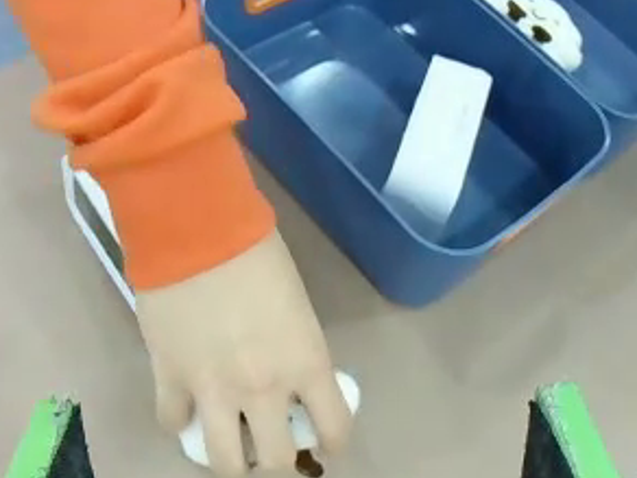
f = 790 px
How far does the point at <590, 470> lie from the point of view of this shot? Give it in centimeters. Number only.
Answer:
11.2
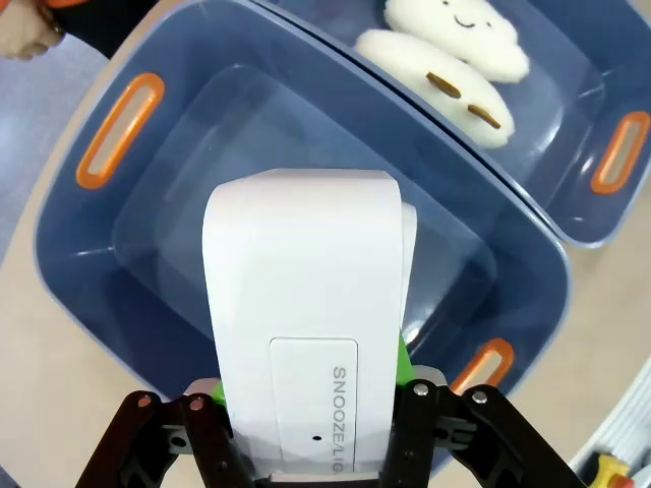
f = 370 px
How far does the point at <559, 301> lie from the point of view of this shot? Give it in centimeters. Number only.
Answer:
17.8
